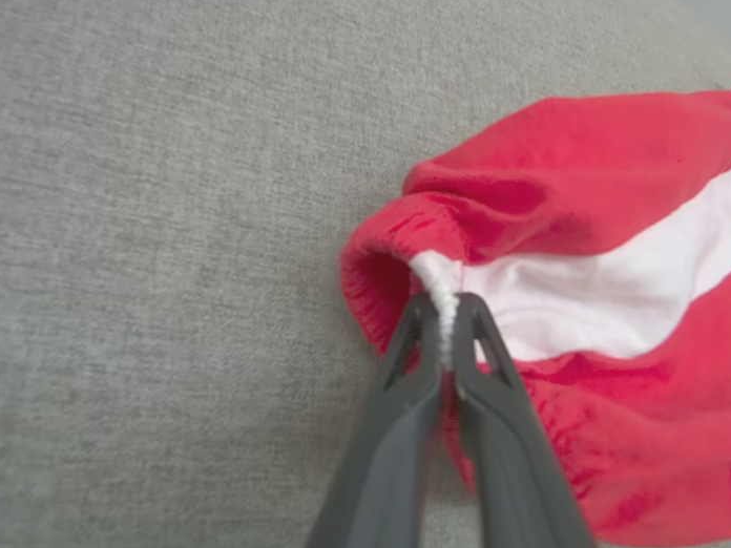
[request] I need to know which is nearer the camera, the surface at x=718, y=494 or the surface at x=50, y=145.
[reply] surface at x=50, y=145
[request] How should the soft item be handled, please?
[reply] Grip an edge and lift gently.
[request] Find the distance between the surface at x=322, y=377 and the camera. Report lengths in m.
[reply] 0.125
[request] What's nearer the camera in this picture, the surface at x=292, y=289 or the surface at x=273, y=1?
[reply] surface at x=292, y=289
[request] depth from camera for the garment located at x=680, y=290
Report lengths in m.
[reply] 0.129
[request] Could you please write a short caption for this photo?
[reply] A gripper pinches the edge of a red and white cloth on a grey surface.
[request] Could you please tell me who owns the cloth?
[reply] I'm sorry, but the photo doesn't show who owns the cloth.
